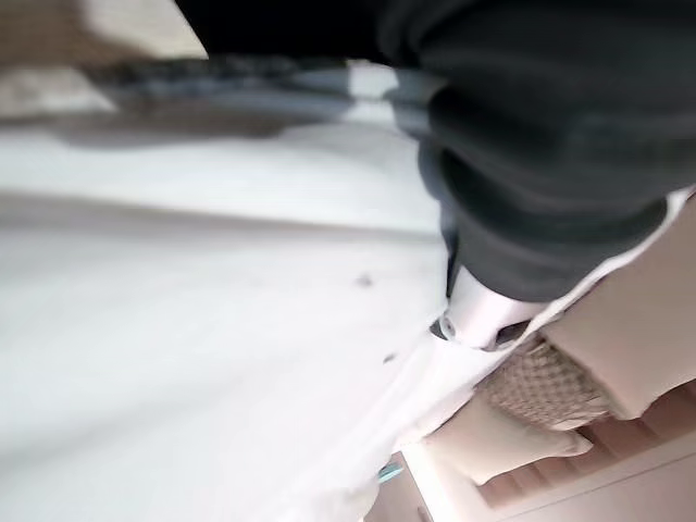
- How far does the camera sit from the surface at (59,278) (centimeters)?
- That's 13.2 cm.
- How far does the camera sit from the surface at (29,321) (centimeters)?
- That's 13.1 cm.
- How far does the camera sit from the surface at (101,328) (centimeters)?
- That's 14.4 cm.
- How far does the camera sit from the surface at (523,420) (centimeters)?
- That's 107.8 cm.
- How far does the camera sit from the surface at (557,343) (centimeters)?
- That's 90.1 cm.
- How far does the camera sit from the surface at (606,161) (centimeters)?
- That's 12.2 cm.
